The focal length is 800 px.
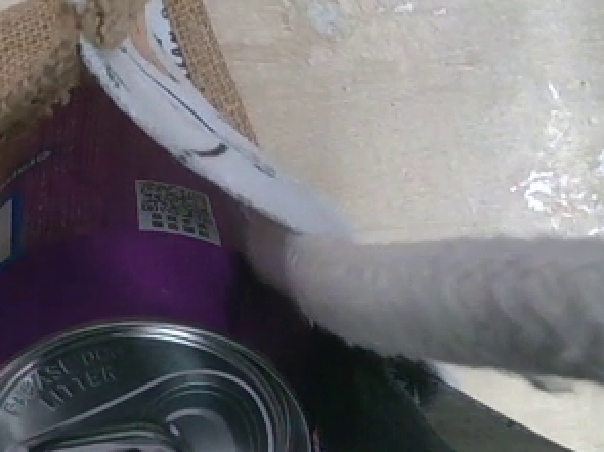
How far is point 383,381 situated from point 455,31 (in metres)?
0.164

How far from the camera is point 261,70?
24.4 cm

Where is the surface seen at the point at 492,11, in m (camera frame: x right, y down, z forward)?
(0.056, -0.065, 0.246)

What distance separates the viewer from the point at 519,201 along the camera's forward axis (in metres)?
0.265

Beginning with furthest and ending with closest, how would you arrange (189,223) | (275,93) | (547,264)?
(275,93) > (189,223) > (547,264)

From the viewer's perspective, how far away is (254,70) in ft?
0.799

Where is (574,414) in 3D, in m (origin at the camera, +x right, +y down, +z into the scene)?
(0.091, 0.064, 0.291)

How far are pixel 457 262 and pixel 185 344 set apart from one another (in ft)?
0.181

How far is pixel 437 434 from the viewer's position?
0.090 meters

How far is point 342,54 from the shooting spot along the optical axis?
0.245 meters

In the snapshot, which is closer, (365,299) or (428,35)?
(365,299)

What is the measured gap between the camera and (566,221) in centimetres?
27.0

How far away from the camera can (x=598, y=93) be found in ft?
0.846

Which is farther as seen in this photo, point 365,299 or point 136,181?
point 136,181

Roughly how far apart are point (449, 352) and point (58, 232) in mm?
72

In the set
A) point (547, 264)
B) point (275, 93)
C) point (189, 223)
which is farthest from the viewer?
point (275, 93)

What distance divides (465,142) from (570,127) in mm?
32

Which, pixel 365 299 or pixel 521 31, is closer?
pixel 365 299

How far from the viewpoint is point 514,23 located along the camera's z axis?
0.815 ft

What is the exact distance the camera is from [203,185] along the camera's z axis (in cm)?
13.9

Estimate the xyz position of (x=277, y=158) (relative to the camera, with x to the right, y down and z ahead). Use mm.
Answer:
(-8, -21, 253)

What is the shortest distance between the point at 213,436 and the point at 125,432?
1.3 cm

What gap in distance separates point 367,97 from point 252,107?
0.035 metres
